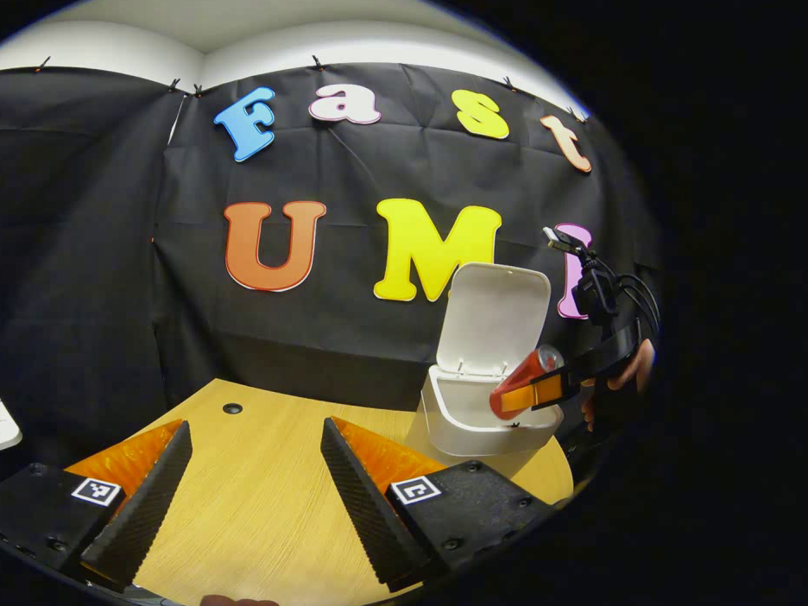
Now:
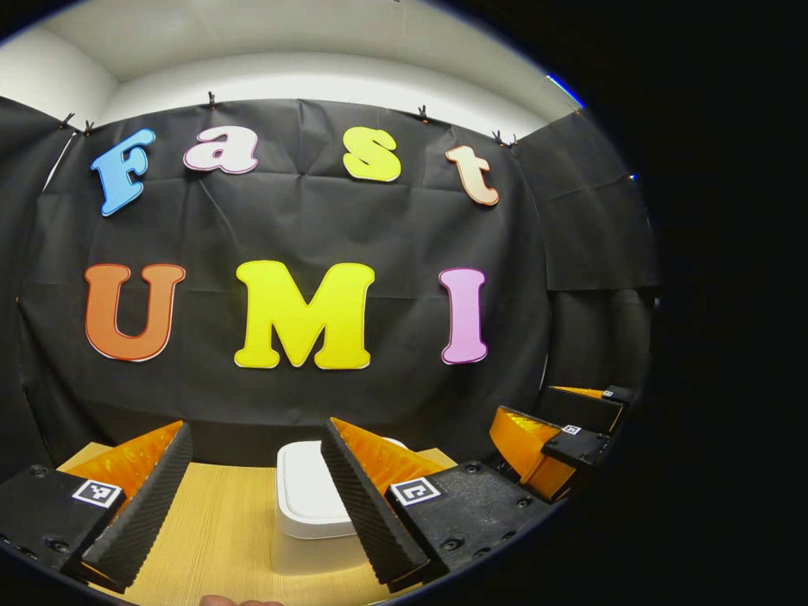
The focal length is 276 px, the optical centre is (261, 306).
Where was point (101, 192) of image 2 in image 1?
[230, 141]
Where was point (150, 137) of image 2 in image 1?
[269, 94]
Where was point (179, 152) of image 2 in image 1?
[302, 105]
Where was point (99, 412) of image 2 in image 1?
[231, 344]
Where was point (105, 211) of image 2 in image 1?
[238, 158]
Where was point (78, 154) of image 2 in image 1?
[195, 112]
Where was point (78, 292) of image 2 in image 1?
[217, 228]
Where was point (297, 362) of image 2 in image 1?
[432, 296]
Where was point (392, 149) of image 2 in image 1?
[496, 111]
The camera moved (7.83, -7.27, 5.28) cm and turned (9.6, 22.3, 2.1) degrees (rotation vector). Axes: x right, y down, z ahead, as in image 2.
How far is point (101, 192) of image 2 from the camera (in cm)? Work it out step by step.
In image 1: (230, 141)
Lens distortion: too large to triangulate
Estimated depth ≈ 65.9 cm
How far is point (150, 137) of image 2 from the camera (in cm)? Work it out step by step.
In image 1: (269, 94)
Lens distortion: too large to triangulate
Estimated depth ≈ 66.6 cm
